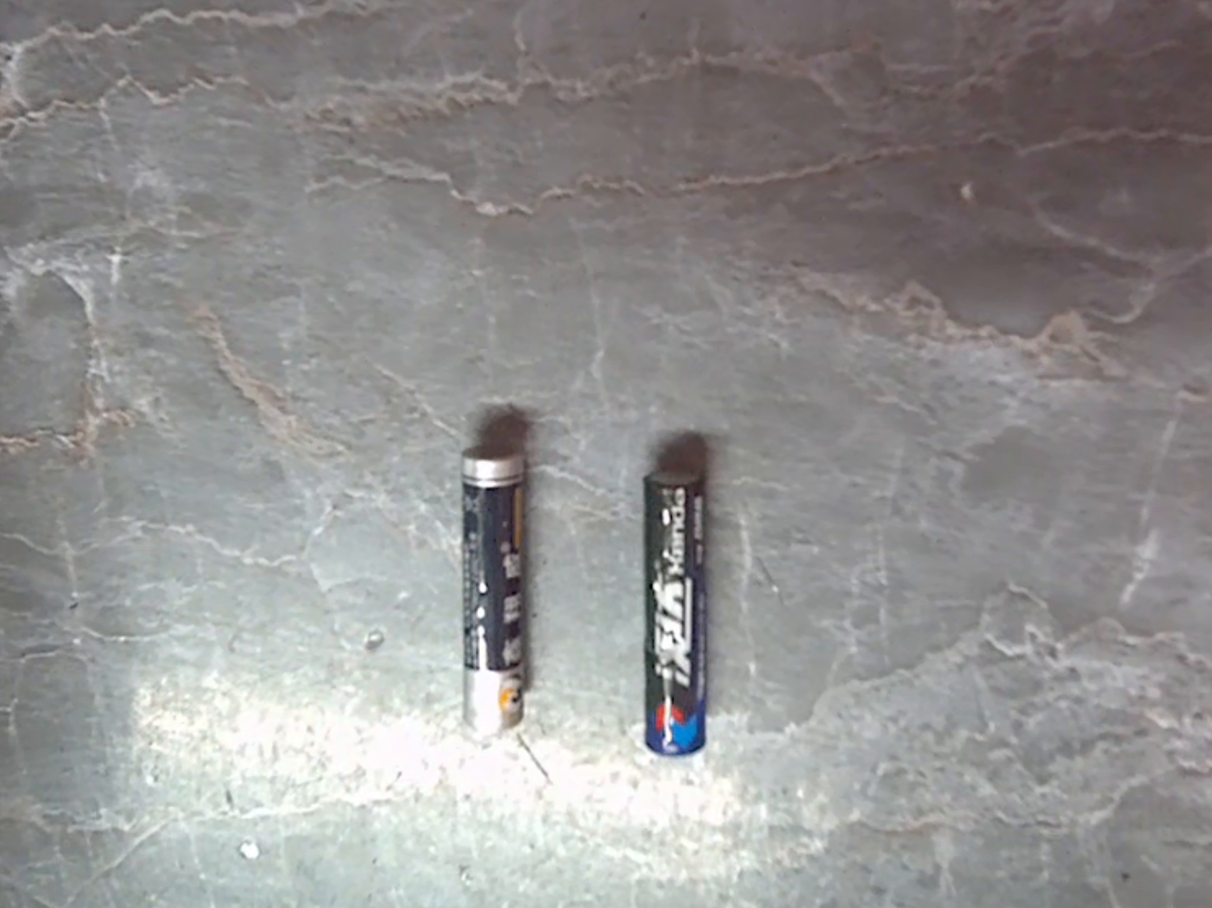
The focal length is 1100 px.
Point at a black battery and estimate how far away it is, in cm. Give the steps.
Position in the image: (672, 489)
Opposite edges: (676, 468), (676, 755)
Apparent span = 755 - 468 = 287 px
Actual span ≈ 4.3 cm
Distance = focal length · actual span / apparent span = 1100 · 4.3 / 287 = 16.5 cm
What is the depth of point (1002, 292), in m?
0.169
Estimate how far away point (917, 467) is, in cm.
17.4
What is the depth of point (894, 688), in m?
0.181
